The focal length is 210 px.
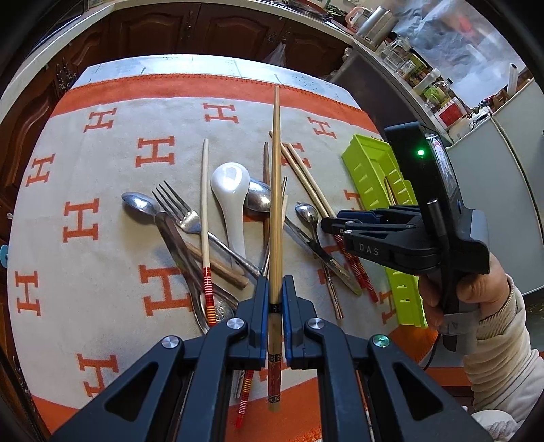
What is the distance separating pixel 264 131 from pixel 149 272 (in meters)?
0.23

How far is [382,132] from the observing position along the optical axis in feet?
2.32

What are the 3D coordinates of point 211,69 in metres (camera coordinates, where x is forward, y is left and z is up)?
(0.295, 0.110, 0.300)

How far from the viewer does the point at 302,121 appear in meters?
0.31

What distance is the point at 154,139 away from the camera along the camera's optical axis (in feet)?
0.66

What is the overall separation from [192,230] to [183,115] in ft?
0.54

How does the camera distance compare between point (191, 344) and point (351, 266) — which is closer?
point (191, 344)

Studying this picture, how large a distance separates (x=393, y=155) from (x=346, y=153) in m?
0.11

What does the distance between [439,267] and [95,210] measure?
0.30 meters

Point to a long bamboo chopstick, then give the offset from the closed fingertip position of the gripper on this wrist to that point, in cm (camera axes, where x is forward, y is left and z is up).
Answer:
(276, 190), offset (0.1, -0.4, 6.0)

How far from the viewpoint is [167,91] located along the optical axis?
0.23 m

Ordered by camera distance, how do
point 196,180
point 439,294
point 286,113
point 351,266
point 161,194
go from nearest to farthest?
1. point 439,294
2. point 161,194
3. point 196,180
4. point 351,266
5. point 286,113

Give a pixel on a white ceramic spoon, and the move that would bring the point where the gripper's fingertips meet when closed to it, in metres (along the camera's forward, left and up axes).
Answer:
(231,200), offset (0.062, 0.037, 0.063)

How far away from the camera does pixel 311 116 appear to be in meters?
0.33

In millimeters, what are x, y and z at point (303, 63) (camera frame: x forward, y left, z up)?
(792, -163, 832)

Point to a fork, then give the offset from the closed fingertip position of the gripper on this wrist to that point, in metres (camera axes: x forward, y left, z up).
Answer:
(183, 214), offset (0.057, 0.082, 0.050)

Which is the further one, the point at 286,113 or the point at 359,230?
the point at 286,113

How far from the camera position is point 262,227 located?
0.21 m

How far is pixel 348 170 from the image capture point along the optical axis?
305 mm

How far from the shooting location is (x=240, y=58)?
2.293ft
